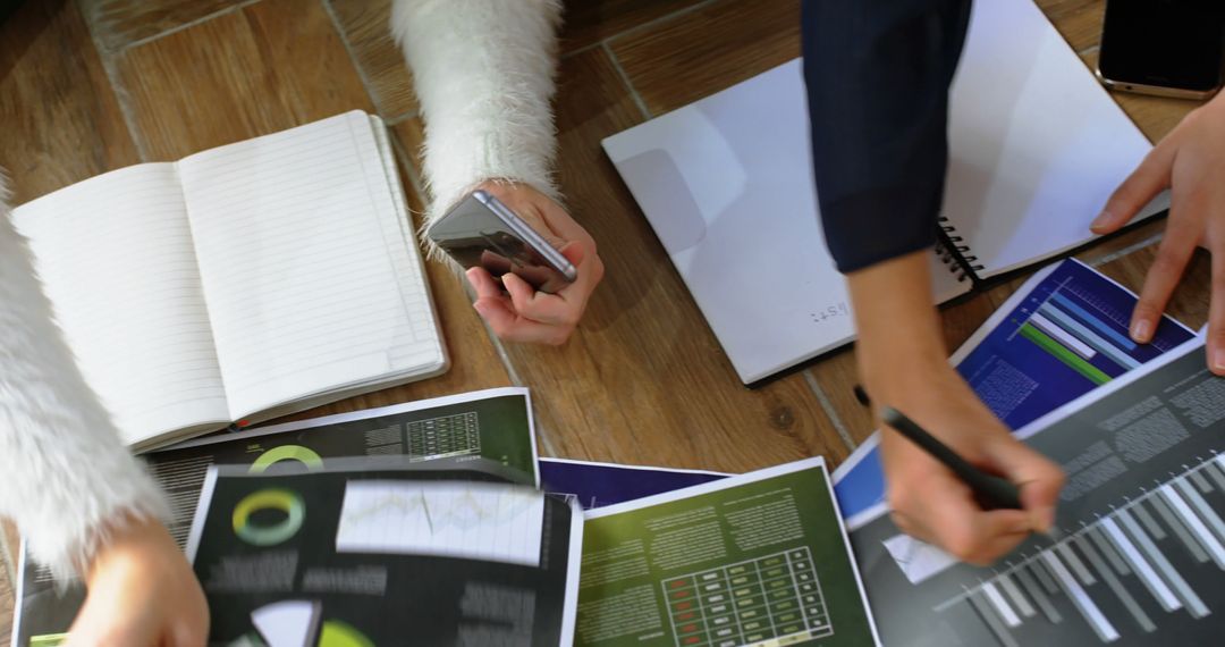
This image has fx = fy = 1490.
Side to side, the width of the open notebook at column 238, row 280 is about 25.1 cm.
The actual distance between the printed chart document at column 1032, row 360 and the lined notebook page at column 306, row 266 is close to 48.6 cm.
The lined notebook page at column 306, row 266 has a width of 14.1 cm.
Measured from the camera, the open notebook at column 238, row 280 is 101.6 cm away.
The camera sees the lined notebook page at column 306, row 266 at a depth of 101.9 cm.
